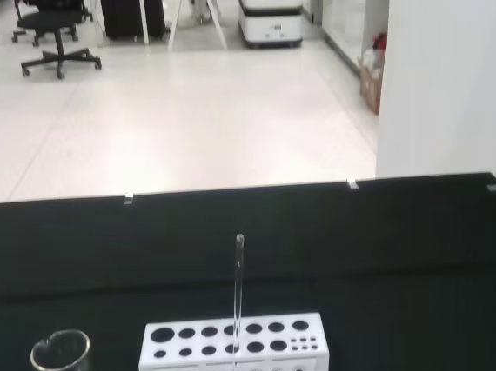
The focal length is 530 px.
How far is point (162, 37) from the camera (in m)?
5.019
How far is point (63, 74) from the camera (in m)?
4.140
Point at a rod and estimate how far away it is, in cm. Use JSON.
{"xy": [237, 304], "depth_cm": 62.5}
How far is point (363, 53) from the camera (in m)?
3.628
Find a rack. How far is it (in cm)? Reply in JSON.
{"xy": [197, 341], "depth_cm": 66.2}
